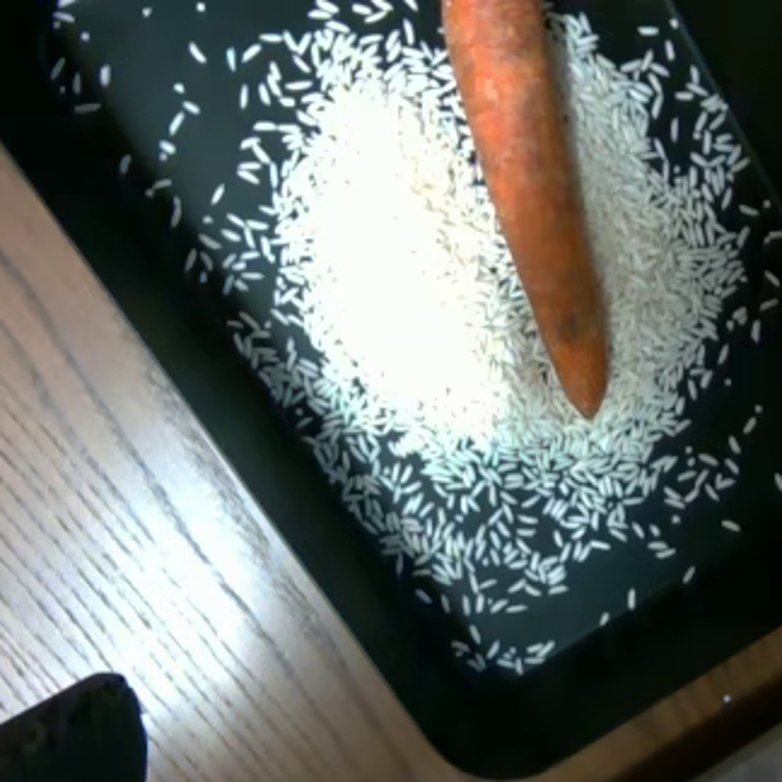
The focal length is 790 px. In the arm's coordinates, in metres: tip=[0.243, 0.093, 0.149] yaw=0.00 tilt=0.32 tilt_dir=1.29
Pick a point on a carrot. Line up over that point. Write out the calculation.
Carrot: at (508, 146)
Spot straight below the gripper: (457, 470)
Error right in the image: about 0.013 m
Error up in the image: about 0.095 m
Image right, in the arm's axes = (cos(yaw), sin(yaw)) = (cos(0.00), sin(0.00)) = (1.000, 0.000)
Image up, in the arm's axes = (-sin(yaw), cos(yaw)) = (0.000, 1.000)
Move = error right * image right + error up * image up = 0.013 * (1.000, 0.000) + 0.095 * (0.000, 1.000) = (0.013, 0.095) m
Target = tip + move = (0.243, 0.093) + (0.013, 0.095) = (0.256, 0.188) m
Length of the move = sqrt(0.013^2 + 0.095^2) = 0.096 m
Already lined up (within 0.02 m)? 0.096 >= 0.02, so no
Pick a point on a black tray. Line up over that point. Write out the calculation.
Black tray: at (512, 722)
Spot straight below the gripper: (457, 470)
Error right in the image: about 0.017 m
Error up in the image: about -0.080 m
Image right, in the arm's axes = (cos(yaw), sin(yaw)) = (cos(0.00), sin(0.00)) = (1.000, 0.000)
Image up, in the arm's axes = (-sin(yaw), cos(yaw)) = (0.000, 1.000)
Move = error right * image right + error up * image up = 0.017 * (1.000, 0.000) + (-0.080) * (0.000, 1.000) = (0.017, -0.080) m
Target = tip + move = (0.243, 0.093) + (0.017, -0.080) = (0.260, 0.013) m
Length of the move = sqrt(0.017^2 + (-0.080)^2) = 0.082 m
Already lined up (within 0.02 m)? 0.082 >= 0.02, so no
